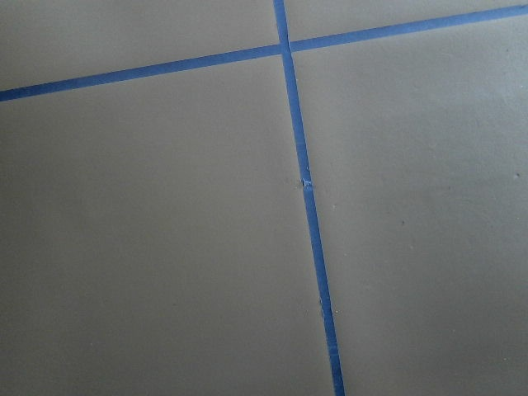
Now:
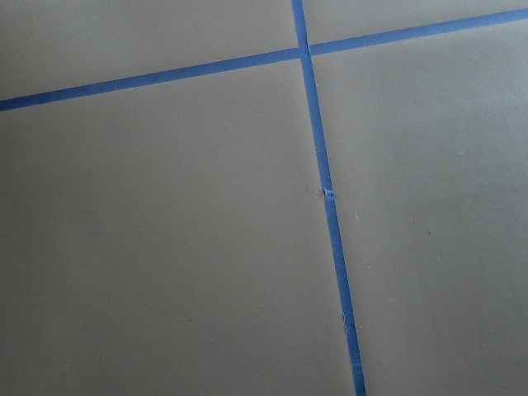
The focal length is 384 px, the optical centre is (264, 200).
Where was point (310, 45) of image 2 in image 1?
[291, 42]
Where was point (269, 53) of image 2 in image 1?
[251, 49]
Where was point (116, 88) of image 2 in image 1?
[104, 82]
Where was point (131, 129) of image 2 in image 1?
[118, 121]
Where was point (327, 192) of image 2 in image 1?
[306, 183]
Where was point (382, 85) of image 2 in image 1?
[359, 81]
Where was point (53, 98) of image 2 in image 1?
[43, 91]
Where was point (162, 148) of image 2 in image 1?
[148, 139]
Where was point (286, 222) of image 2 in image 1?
[267, 211]
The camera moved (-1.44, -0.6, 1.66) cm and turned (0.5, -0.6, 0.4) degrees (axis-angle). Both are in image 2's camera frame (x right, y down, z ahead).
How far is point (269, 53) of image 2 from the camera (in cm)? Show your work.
Match in image 1: (251, 49)
Lens distortion: small
Corrected for the turn = (251, 49) rotated by (-0.5, 0.6, -0.4) degrees = (254, 53)
Disparity in x = 254 − 269 = -15 px
Pixels from centre = 254 − 264 = -10 px
Depth = (focal length × move right − pixels from centre × move ahead) ÷ disparity = (384 × (-1.44) − (-10) × 1.66) ÷ (-15) = (-552.96 − (-16.6)) ÷ (-15) = -536.36 ÷ (-15) = 35.8 cm
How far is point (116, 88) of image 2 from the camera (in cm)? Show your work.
Match in image 1: (104, 82)
Lens distortion: small
Corrected for the turn = (104, 82) rotated by (-0.5, 0.6, -0.4) degrees = (108, 87)
Disparity in x = 108 − 116 = -8 px, too small to triangulate
Depth by eye ≈ 36.2 cm
